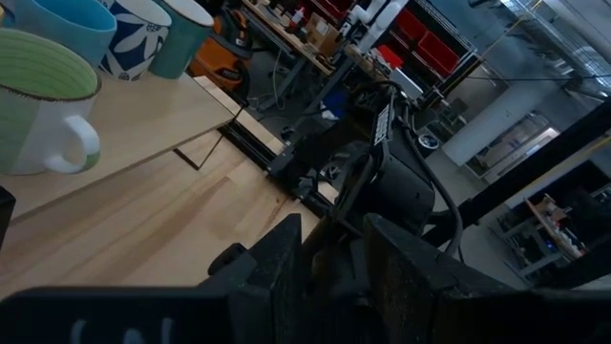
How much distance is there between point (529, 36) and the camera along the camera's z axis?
452.5cm

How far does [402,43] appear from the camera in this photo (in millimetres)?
3715

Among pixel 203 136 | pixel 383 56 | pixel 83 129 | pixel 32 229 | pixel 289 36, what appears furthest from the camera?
pixel 383 56

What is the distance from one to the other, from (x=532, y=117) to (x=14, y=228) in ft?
20.355

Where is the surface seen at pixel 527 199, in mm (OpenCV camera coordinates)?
(3628, 399, 5052)

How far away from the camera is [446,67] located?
12.167ft

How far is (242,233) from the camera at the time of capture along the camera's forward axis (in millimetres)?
606

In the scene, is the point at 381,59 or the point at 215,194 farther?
the point at 381,59

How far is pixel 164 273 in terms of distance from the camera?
0.454m

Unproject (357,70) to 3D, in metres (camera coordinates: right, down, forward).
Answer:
(0.443, -0.925, 2.730)

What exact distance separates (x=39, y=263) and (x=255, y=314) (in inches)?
17.81

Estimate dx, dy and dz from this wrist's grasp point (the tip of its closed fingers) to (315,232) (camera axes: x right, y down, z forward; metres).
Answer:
(-0.002, 0.037, 0.190)

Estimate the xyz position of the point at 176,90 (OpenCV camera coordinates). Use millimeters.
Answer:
(-225, -145, 528)

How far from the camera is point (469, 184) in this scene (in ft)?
16.964

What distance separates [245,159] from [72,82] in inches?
20.19

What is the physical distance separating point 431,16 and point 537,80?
2.337 m

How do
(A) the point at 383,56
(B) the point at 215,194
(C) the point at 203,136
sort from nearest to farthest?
(B) the point at 215,194 < (C) the point at 203,136 < (A) the point at 383,56

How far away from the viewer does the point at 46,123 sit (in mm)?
237

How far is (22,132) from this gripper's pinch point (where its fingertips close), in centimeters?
26.5

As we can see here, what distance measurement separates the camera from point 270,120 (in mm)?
2979

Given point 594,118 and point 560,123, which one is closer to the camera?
point 594,118

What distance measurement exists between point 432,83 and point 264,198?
3654 millimetres

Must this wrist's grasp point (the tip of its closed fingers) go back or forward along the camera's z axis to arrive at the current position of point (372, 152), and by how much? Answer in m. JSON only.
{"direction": "forward", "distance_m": 0.171}

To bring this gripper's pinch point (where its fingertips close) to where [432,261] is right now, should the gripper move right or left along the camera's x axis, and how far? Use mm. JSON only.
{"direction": "right", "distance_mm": 18}

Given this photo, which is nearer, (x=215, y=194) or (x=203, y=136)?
(x=215, y=194)

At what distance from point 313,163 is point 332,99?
222.1 cm

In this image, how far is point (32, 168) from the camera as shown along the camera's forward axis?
272 millimetres
